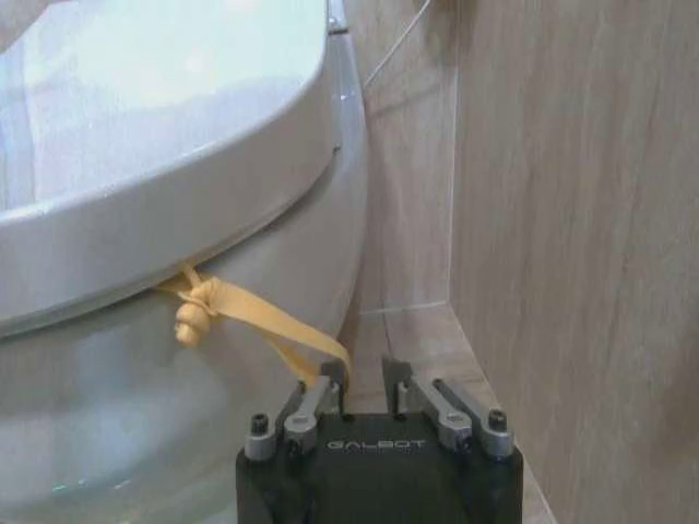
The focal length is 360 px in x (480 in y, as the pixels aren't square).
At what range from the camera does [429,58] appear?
0.73m

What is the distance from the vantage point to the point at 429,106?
29.57 inches

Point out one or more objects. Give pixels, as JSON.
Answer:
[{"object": "yellow strap", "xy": [265, 314]}]
